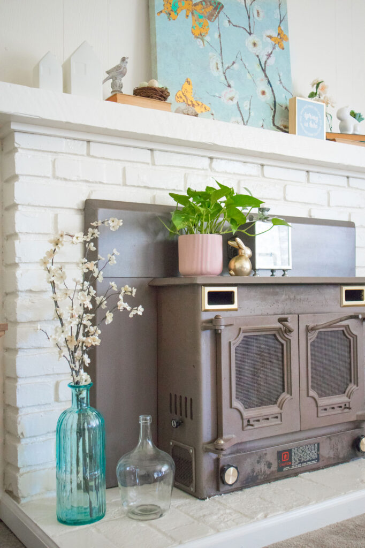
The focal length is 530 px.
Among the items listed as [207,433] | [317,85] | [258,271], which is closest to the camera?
[207,433]

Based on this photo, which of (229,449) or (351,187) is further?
(351,187)

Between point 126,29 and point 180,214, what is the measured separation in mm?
854

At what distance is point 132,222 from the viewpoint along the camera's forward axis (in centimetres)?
201

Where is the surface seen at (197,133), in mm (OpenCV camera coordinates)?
(59, -561, 2102)

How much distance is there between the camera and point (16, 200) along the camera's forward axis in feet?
6.05

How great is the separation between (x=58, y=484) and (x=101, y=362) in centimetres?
45

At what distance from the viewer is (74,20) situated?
2.09 m

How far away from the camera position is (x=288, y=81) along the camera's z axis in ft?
8.46

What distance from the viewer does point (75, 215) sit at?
1.95m

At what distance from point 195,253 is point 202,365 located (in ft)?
1.36

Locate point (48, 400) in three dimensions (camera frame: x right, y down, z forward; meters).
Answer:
(-0.48, 0.45, 1.88)

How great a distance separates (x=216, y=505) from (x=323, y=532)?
1.15 ft

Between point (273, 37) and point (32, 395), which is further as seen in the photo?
point (273, 37)

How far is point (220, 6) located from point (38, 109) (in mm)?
1110

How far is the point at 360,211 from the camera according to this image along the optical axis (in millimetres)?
2723

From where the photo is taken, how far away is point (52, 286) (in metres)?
1.73

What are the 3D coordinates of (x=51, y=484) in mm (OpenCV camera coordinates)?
(-468, 749, 1876)

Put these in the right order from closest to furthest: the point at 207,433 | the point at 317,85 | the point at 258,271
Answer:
the point at 207,433
the point at 258,271
the point at 317,85

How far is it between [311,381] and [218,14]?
1665 millimetres

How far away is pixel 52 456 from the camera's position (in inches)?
74.2

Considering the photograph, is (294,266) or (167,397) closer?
(167,397)

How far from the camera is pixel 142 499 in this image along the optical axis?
1660mm
